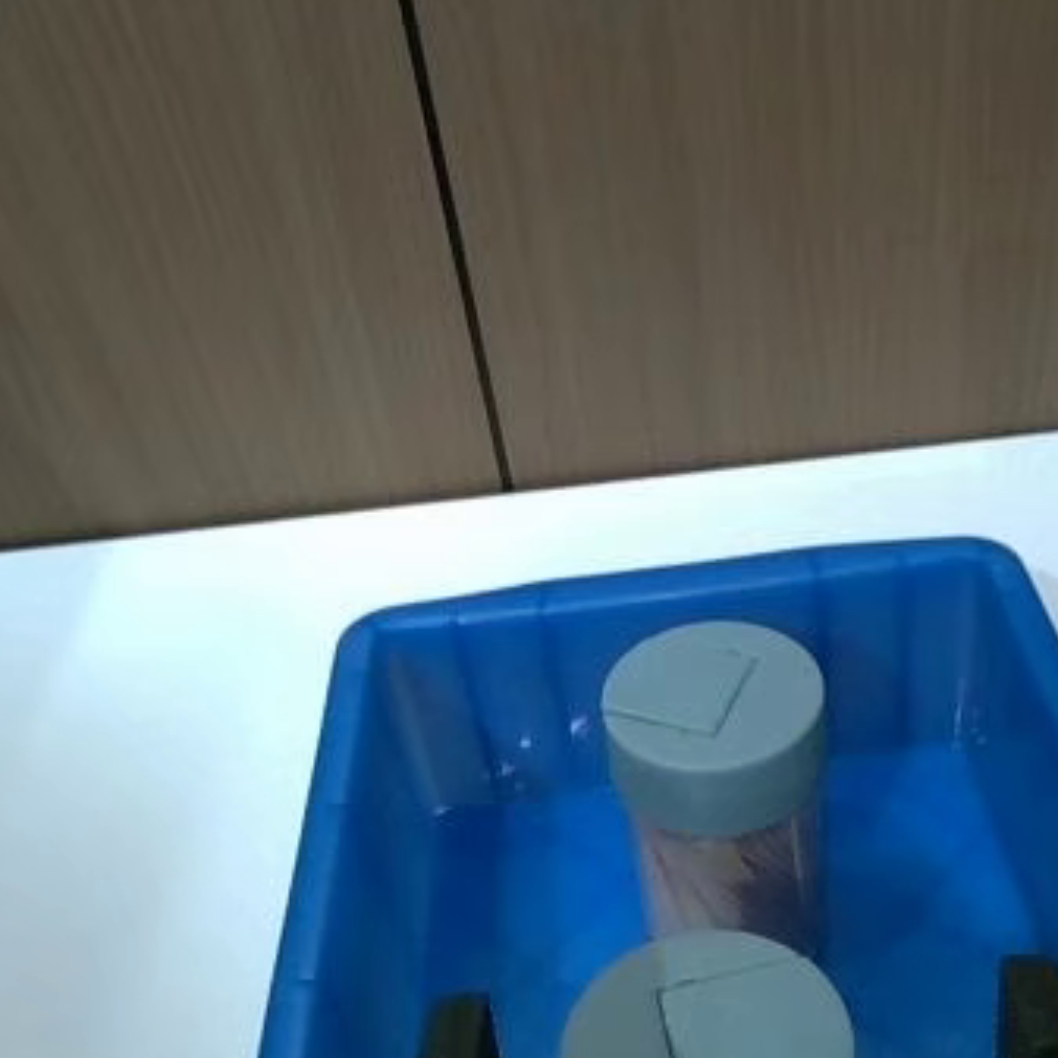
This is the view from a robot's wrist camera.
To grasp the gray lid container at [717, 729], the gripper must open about 4.5 centimetres.
